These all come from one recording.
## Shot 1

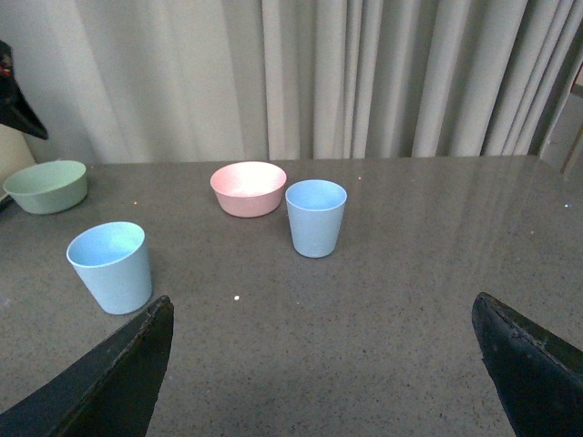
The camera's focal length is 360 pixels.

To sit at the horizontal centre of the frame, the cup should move right.
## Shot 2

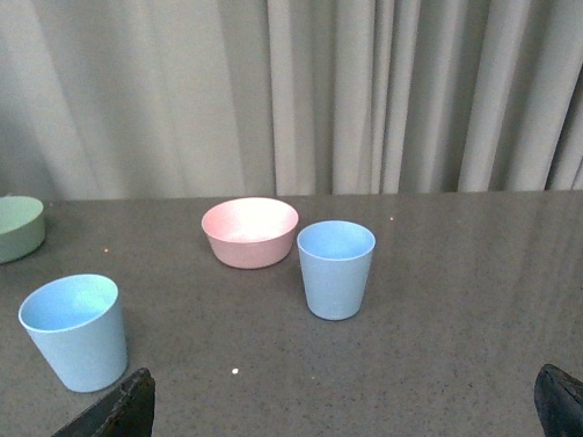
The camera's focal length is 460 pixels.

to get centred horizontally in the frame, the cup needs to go right.
